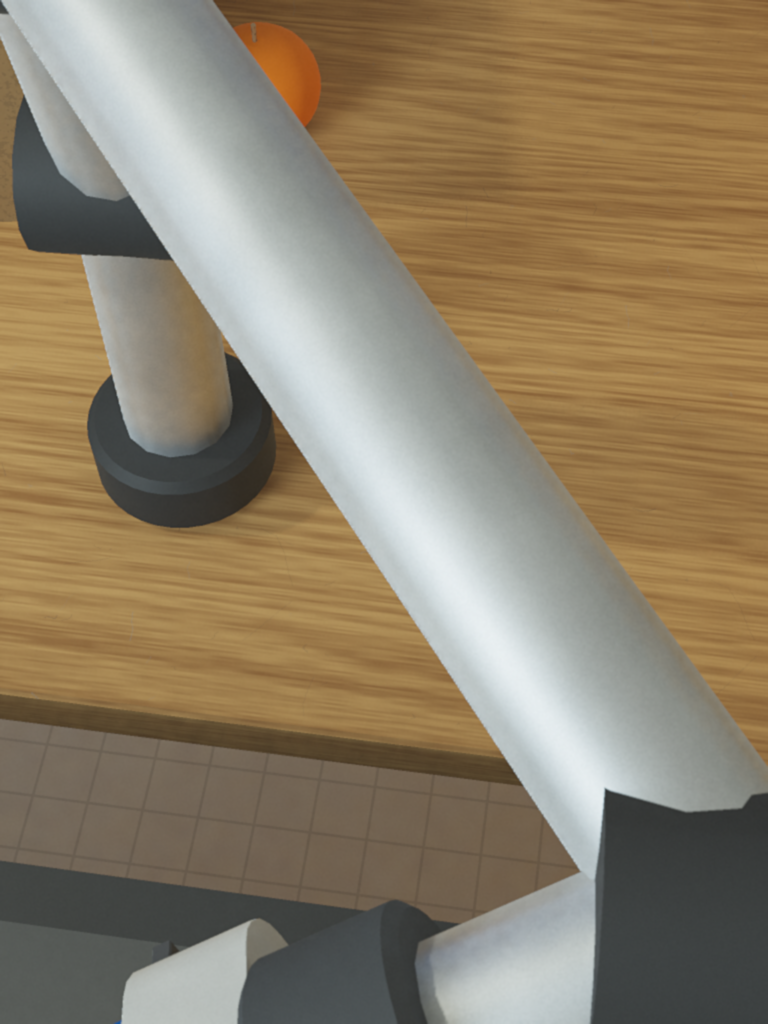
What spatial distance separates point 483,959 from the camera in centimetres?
36.2

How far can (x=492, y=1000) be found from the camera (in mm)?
356

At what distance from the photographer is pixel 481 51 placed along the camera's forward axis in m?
0.905

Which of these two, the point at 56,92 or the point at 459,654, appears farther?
the point at 56,92

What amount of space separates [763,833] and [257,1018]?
0.118 meters

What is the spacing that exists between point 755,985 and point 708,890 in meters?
0.021

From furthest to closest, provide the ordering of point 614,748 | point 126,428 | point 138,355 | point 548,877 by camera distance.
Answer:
point 548,877, point 126,428, point 138,355, point 614,748

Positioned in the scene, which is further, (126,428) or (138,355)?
(126,428)

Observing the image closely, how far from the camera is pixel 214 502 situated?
2.377ft

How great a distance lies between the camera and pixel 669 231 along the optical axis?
2.727 ft

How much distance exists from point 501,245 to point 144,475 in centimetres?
23.1

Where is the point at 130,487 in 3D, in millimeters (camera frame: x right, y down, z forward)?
(-110, -11, 717)

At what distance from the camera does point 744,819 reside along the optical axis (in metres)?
0.350

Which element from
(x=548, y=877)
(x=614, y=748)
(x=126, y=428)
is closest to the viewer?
(x=614, y=748)

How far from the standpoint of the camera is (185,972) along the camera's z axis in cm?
39.9

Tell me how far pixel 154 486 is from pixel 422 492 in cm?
34.9

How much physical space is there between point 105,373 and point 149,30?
374mm

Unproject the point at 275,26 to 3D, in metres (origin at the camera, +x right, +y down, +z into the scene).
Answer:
(-0.055, -0.247, 0.840)

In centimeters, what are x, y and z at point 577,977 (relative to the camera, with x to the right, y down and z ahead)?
(4.1, 9.9, 35.1)

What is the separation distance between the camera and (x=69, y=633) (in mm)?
712

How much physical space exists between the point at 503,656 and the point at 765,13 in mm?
655

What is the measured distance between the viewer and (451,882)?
134.4 cm
